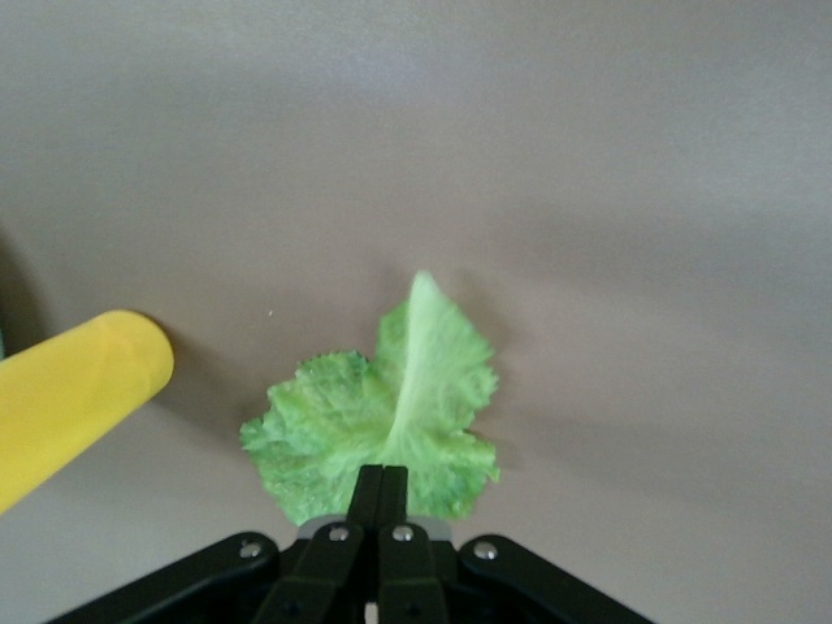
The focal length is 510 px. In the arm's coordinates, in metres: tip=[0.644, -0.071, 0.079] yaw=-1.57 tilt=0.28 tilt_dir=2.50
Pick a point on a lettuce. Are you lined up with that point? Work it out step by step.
Lettuce: pixel (399, 408)
Spot straight below the gripper: (413, 414)
Offset right in the picture ≈ -0.006 m
Offset up in the picture ≈ 0.002 m
Picture right, in the arm's axes = (cos(yaw), sin(yaw)) = (cos(-1.57), sin(-1.57)) = (0.001, -1.000)
Picture up, in the arm's axes = (-sin(yaw), cos(yaw)) = (1.000, 0.001)
Move = offset right × picture right + offset up × picture up = -0.006 × (0.001, -1.000) + 0.002 × (1.000, 0.001) = (0.002, 0.006) m
New position = tip + move = (0.644, -0.071) + (0.002, 0.006) = (0.646, -0.065) m
Distance to move = √(0.002² + 0.006²) = 0.006 m
Lined up (within 0.02 m)? 0.006 < 0.02, so yes
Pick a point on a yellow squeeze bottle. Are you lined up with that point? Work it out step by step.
Yellow squeeze bottle: pixel (68, 389)
Spot straight below the gripper: (413, 414)
Offset right in the picture ≈ -0.133 m
Offset up in the picture ≈ 0.019 m
Picture right, in the arm's axes = (cos(yaw), sin(yaw)) = (cos(-1.57), sin(-1.57)) = (0.001, -1.000)
Picture up, in the arm's axes = (-sin(yaw), cos(yaw)) = (1.000, 0.001)
Move = offset right × picture right + offset up × picture up = -0.133 × (0.001, -1.000) + 0.019 × (1.000, 0.001) = (0.019, 0.133) m
New position = tip + move = (0.644, -0.071) + (0.019, 0.133) = (0.663, 0.062) m
Distance to move = √(0.019² + 0.133²) = 0.134 m
Lined up (within 0.02 m)? 0.134 ≥ 0.02, so no
